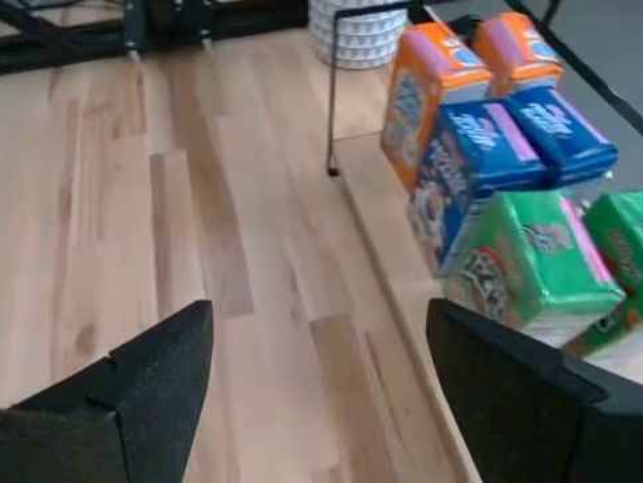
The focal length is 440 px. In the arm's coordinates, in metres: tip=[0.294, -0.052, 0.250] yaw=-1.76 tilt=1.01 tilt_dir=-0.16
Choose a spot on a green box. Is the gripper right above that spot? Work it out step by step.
Green box: at (531, 277)
Where the gripper would land: below the image
Gap right in the image ~ 0.114 m
Gap up in the image ~ 0.072 m
Image right, in the arm's axes = (cos(yaw), sin(yaw)) = (cos(-1.76), sin(-1.76)) = (-0.188, -0.982)
Image up, in the arm's axes = (-sin(yaw), cos(yaw)) = (0.982, -0.188)
Move = gap right * image right + gap up * image up = 0.114 * (-0.188, -0.982) + 0.072 * (0.982, -0.188) = (0.049, -0.125) m
Target = tip + move = (0.294, -0.052) + (0.049, -0.125) = (0.343, -0.177) m
Distance to move = sqrt(0.049**2 + (-0.125)**2) = 0.134 m
Lined up (within 0.02 m)? 0.134 >= 0.02, so no
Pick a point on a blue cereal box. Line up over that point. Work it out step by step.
Blue cereal box: at (480, 160)
Where the gripper would land: below the image
Gap right in the image ~ 0.106 m
Gap up in the image ~ 0.153 m
Image right, in the arm's axes = (cos(yaw), sin(yaw)) = (cos(-1.76), sin(-1.76)) = (-0.188, -0.982)
Image up, in the arm's axes = (-sin(yaw), cos(yaw)) = (0.982, -0.188)
Move = gap right * image right + gap up * image up = 0.106 * (-0.188, -0.982) + 0.153 * (0.982, -0.188) = (0.130, -0.133) m
Target = tip + move = (0.294, -0.052) + (0.130, -0.133) = (0.424, -0.185) m
Distance to move = sqrt(0.130**2 + (-0.133)**2) = 0.186 m
Lined up before the move (within 0.02 m)? 0.186 >= 0.02, so no
